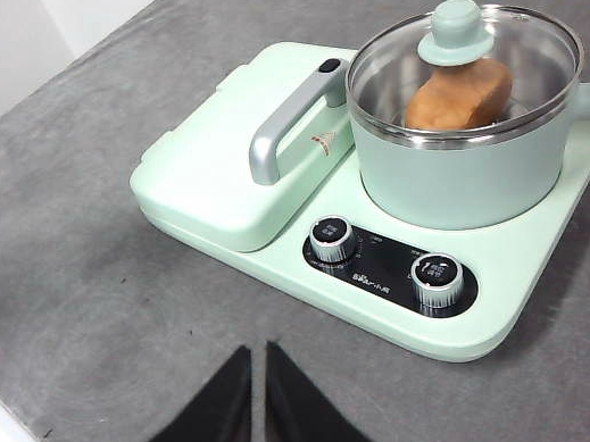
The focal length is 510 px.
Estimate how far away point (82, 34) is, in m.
1.506
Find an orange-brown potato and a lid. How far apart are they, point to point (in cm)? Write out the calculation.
Orange-brown potato: pixel (465, 96), depth ≈ 35.8 cm
Lid: pixel (538, 48), depth ≈ 36.8 cm
Difference in the image plane ≈ 6.7 cm
Depth difference = 36.8 - 35.8 = 1.0 cm
Straight-line distance = √(difference in the image plane² + depth difference²) = √(6.7² + 1.0²) = 6.8 cm
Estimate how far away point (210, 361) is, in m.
0.433
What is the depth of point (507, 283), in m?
0.344
